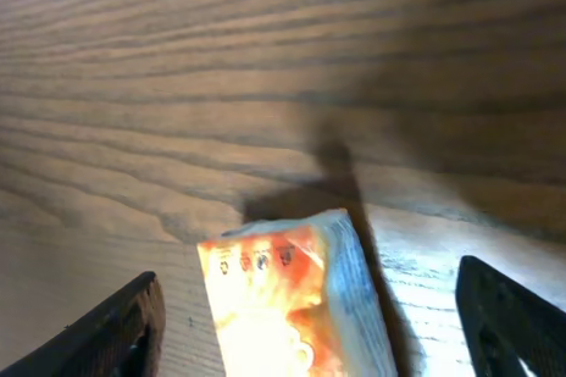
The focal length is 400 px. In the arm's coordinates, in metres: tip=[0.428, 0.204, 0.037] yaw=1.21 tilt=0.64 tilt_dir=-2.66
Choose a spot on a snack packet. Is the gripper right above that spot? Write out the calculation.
Snack packet: at (293, 298)
Where the gripper would land: (332, 278)
Error right in the picture ≈ -0.009 m
Error up in the picture ≈ -0.005 m
Picture right, in the arm's axes = (cos(yaw), sin(yaw)) = (cos(1.21), sin(1.21)) = (0.353, 0.936)
Picture up, in the arm's axes = (-sin(yaw), cos(yaw)) = (-0.936, 0.353)
Move = error right × picture right + error up × picture up = -0.009 × (0.353, 0.936) + (-0.005) × (-0.936, 0.353) = (0.002, -0.010) m
New position = tip + move = (0.428, 0.204) + (0.002, -0.010) = (0.430, 0.194) m
Length of the move = √(0.002² + (-0.010)²) = 0.010 m
Lined up (within 0.02 m)? 0.010 < 0.02, so yes
